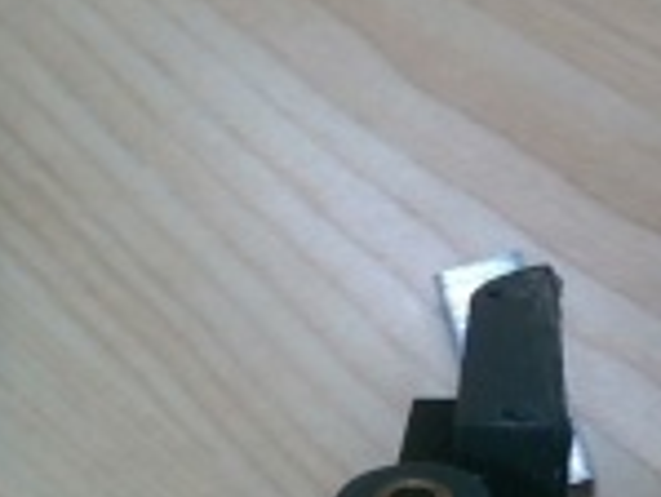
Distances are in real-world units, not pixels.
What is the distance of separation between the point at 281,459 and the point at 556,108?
2.84 inches

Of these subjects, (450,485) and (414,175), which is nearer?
(450,485)

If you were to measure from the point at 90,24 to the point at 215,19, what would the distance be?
0.02m

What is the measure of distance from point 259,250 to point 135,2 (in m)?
0.06

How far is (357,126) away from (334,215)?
1.8 cm

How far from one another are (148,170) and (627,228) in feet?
0.27

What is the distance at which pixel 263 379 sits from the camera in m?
0.15

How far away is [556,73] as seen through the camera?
16.3 centimetres

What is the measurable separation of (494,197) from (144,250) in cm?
5.7

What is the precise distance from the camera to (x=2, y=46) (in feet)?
0.64

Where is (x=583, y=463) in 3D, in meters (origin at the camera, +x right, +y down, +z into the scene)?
(0.034, 0.029, 0.126)

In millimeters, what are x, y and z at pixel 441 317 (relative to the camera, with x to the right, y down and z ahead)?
(17, 10, 145)

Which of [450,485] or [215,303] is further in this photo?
[215,303]

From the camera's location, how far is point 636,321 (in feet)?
0.45

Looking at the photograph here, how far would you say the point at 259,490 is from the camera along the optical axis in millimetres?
138

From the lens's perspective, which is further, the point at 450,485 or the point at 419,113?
the point at 419,113

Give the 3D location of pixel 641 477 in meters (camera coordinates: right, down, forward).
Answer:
(0.042, 0.031, 0.125)

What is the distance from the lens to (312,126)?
16.9 centimetres

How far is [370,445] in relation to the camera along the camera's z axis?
5.41 inches

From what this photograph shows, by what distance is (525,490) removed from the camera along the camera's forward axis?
0.07m

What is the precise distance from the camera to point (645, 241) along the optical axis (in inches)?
5.62
